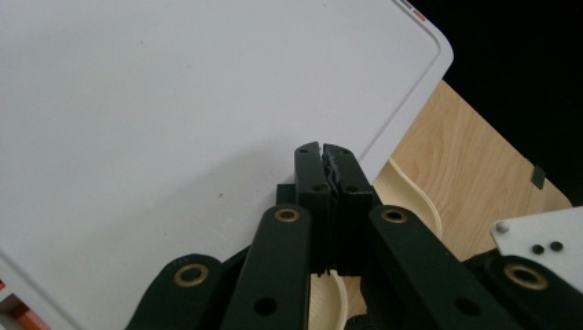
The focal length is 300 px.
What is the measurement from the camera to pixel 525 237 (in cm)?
13.8

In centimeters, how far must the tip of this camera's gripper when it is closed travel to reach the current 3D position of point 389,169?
27.6

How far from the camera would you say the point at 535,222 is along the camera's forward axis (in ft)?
0.46

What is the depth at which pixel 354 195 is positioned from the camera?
0.08 m

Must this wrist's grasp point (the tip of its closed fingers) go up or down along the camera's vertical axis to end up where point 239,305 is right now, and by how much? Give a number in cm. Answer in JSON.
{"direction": "down", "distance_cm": 2.1}

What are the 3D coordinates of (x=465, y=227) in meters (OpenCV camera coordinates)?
(0.216, 0.078, 0.370)

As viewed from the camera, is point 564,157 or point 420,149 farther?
point 564,157

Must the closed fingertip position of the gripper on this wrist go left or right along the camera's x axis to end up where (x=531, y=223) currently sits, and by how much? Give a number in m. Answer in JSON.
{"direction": "right", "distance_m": 0.104}

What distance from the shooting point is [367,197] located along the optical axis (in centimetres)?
7.6

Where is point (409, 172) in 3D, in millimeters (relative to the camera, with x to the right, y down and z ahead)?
(148, 9, 375)

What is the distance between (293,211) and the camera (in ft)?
0.24

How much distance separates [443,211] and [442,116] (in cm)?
16.4

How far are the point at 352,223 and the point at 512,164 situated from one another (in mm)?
513

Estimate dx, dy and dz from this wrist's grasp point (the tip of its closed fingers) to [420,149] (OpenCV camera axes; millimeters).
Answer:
(163, -23, 291)

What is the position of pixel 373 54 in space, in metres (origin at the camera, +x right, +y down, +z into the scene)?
(0.046, -0.063, 0.168)

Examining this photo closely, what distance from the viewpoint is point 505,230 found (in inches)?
5.62

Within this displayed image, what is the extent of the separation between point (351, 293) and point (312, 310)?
0.140 ft

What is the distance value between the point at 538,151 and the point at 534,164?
0.02 metres

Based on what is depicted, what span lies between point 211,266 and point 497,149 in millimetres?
538

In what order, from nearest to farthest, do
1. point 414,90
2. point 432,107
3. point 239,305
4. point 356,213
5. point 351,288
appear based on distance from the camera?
point 239,305, point 356,213, point 414,90, point 351,288, point 432,107

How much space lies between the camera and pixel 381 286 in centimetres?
6.9

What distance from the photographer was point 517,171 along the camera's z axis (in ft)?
1.53

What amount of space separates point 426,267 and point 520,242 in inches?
4.64

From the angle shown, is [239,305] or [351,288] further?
[351,288]

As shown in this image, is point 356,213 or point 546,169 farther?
point 546,169

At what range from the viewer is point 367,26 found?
6.97 inches

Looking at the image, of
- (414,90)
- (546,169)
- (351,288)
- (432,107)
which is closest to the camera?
(414,90)
